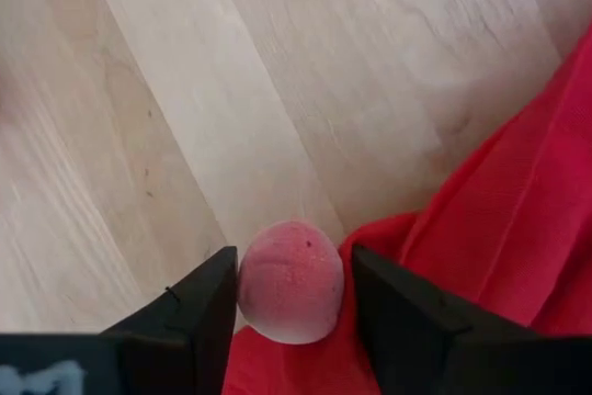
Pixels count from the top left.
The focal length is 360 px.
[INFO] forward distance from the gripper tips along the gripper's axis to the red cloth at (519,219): 0.4 inches.
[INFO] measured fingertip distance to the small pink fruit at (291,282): 0.5 inches.
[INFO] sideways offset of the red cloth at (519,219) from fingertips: Right 3.0 inches.
